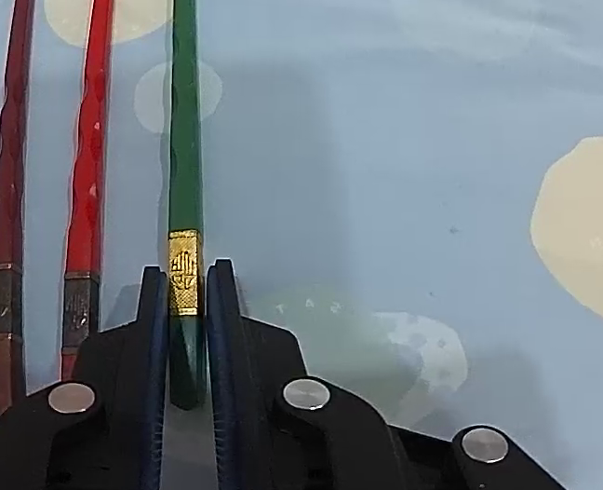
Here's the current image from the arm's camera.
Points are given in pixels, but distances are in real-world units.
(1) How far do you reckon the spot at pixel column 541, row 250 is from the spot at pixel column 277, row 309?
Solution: Straight line: 6.1cm.
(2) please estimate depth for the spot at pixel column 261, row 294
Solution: Estimated at 12.8cm.
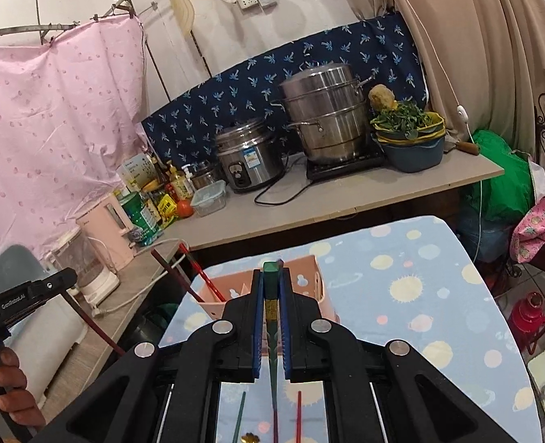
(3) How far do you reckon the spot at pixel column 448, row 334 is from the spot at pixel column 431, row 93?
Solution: Straight line: 96.6cm.
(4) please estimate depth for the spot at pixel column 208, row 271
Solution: Estimated at 71.0cm.
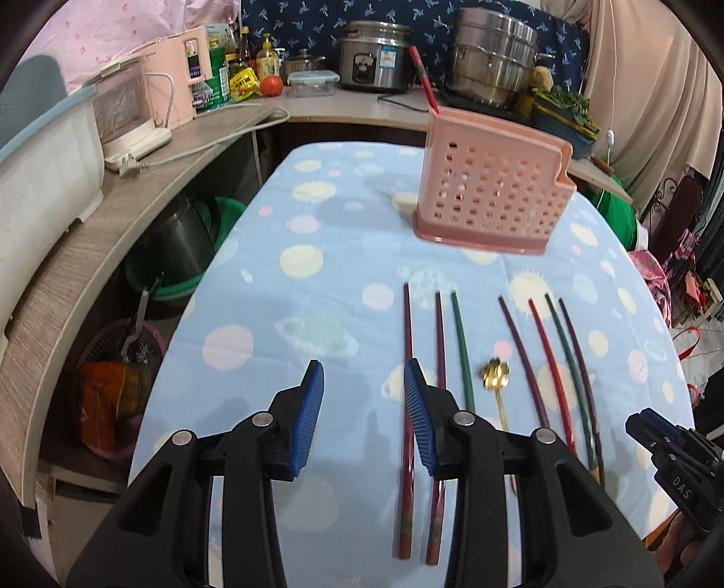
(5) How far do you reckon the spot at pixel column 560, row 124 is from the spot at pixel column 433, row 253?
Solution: Straight line: 66.8cm.
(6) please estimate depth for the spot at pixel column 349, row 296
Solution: Estimated at 25.9cm.
